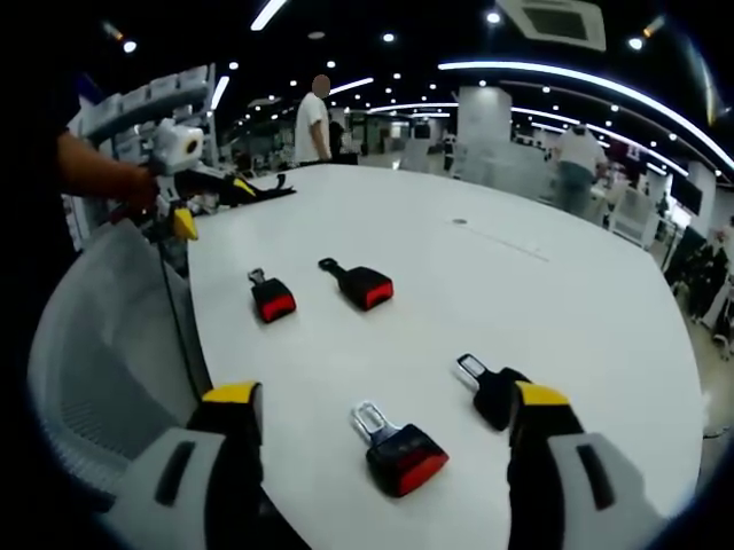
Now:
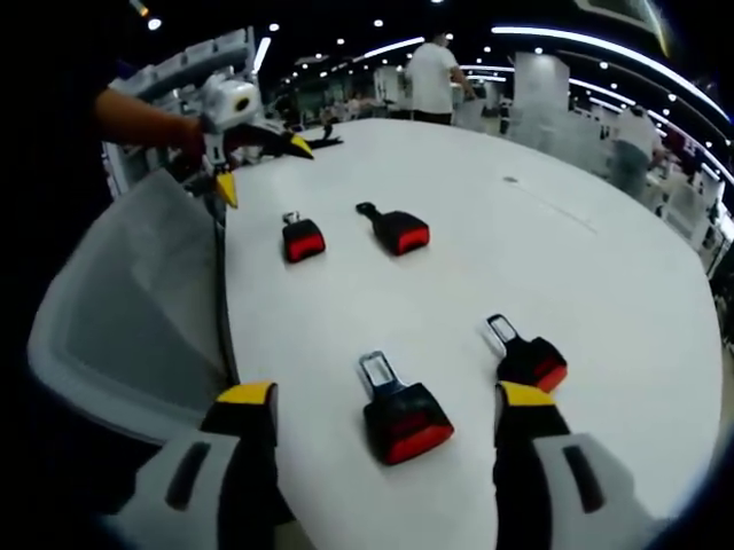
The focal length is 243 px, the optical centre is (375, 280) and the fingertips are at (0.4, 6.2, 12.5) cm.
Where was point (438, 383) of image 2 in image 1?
[425, 421]
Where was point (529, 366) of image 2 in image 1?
[500, 393]
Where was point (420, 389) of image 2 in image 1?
[412, 428]
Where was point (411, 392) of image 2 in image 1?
[404, 432]
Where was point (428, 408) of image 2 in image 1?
[423, 443]
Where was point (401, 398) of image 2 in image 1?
[398, 438]
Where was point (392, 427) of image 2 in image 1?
[397, 462]
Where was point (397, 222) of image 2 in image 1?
[361, 278]
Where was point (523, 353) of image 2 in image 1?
[493, 384]
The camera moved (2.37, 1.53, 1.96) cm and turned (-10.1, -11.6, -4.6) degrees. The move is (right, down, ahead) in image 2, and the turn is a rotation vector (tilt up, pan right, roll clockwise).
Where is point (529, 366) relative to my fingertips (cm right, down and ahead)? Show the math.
Match in image 1: (500, 393)
Lens distortion: too large to triangulate
Depth: about 14.5 cm
Right of the camera: about 11.4 cm
Down from the camera: about 6.3 cm
Offset = (right, down, depth) - fingertips = (11.4, 6.3, 14.5) - (0.4, 6.2, 12.5) = (11.0, 0.1, 2.0) cm
Would the fingertips close on that exact spot? no
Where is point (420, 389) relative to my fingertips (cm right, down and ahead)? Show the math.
Match in image 1: (412, 428)
Lens distortion: noticeable, but triangulation still works here
Corrected for the turn = (412, 428) rotated by (10.1, 11.6, 4.6) degrees = (449, 384)
Disparity in x = 449 - 420 = 29 px
Pixels from centre = 449 - 375 = 74 px
Depth = (focal length * move right - pixels from centre * move ahead) / disparity = (243 * 2.37 - 74 * 1.96) / 29 = (575.91 - 145.04) / 29 = 430.87 / 29 = 14.9 cm
Right of the camera: about 3.0 cm
Down from the camera: about 7.3 cm
Offset = (right, down, depth) - fingertips = (3.0, 7.3, 14.9) - (0.4, 6.2, 12.5) = (2.6, 1.1, 2.4) cm
Would the fingertips close on that exact spot? no
